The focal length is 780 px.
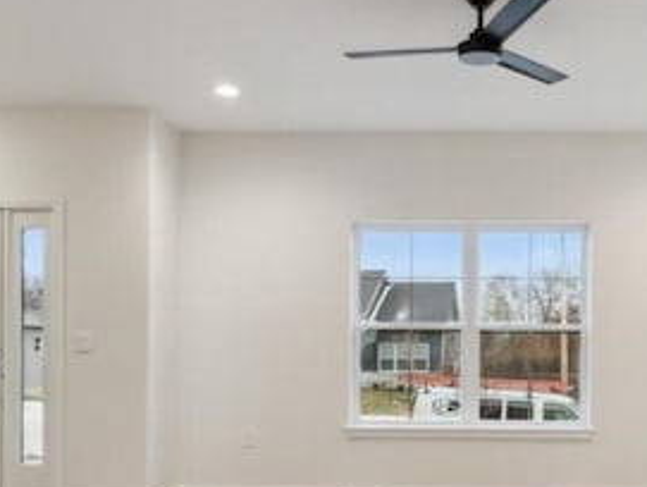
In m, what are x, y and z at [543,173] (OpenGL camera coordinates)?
(1.71, 0.54, -5.94)

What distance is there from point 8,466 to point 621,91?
489 centimetres

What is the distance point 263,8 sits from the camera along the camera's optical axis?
406 cm

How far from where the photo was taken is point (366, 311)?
618cm

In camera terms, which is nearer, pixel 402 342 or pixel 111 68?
pixel 111 68

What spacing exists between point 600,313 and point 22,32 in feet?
13.6

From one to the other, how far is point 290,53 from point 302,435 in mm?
2857

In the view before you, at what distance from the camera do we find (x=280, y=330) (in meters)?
6.10

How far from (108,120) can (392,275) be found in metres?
2.31

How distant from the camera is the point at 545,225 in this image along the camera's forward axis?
5.93 m

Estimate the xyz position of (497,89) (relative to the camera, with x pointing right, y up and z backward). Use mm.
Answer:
(1123, 962, -4982)

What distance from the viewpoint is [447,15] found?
3999 mm

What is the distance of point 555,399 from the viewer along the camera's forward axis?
584 cm

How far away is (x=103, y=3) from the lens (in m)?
4.15

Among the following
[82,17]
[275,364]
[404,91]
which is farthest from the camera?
[275,364]

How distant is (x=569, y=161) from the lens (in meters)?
5.91

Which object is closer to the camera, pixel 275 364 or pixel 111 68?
pixel 111 68

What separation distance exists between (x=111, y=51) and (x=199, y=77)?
0.55m

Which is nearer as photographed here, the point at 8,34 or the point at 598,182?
the point at 8,34

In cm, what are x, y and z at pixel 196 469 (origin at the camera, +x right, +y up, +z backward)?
(-95, -176, -606)

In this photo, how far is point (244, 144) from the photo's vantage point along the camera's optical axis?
6.33m

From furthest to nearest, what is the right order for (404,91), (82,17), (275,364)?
1. (275,364)
2. (404,91)
3. (82,17)

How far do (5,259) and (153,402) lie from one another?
1.43 metres
